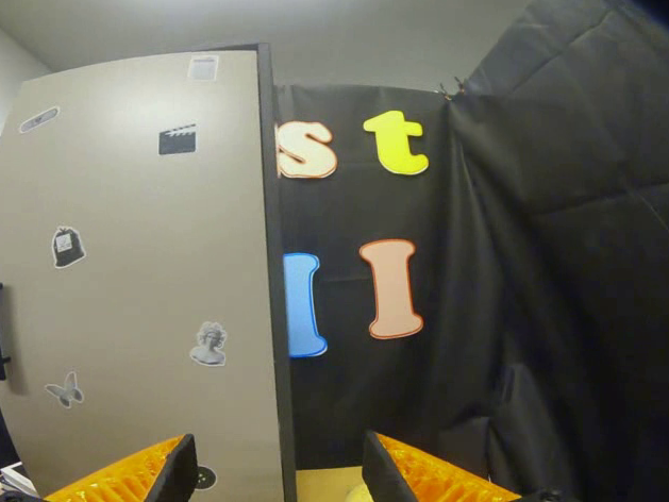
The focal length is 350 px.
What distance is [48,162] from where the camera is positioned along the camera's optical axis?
0.286m

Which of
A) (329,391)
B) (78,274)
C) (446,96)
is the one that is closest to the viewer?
(78,274)

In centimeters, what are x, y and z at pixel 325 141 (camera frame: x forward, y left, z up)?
(97.5, 1.5, 37.4)

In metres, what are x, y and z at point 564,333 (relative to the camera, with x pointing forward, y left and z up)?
(0.623, -0.535, -0.182)

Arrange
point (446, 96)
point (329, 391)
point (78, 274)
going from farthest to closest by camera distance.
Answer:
point (446, 96) → point (329, 391) → point (78, 274)

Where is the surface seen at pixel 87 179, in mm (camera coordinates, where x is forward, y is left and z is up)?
(299, 267, 104)

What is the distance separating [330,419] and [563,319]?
658 mm

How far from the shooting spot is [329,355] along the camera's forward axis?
835mm

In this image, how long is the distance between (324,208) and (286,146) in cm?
23.7

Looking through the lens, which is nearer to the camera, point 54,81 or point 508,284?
point 54,81

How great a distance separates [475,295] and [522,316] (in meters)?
0.159

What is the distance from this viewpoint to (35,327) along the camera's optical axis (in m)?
0.253

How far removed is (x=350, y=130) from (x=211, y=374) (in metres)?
0.927

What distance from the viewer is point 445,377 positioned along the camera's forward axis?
0.855m

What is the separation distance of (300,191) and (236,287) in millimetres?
635

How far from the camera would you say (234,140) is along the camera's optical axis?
354 mm

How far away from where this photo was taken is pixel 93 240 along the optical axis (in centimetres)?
29.2

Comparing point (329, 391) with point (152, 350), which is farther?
point (329, 391)

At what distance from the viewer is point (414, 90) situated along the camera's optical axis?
110.3cm

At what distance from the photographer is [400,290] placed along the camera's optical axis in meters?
0.909

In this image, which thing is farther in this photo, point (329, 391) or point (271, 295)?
point (329, 391)

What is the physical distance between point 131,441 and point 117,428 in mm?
24

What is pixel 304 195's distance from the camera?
0.923 m
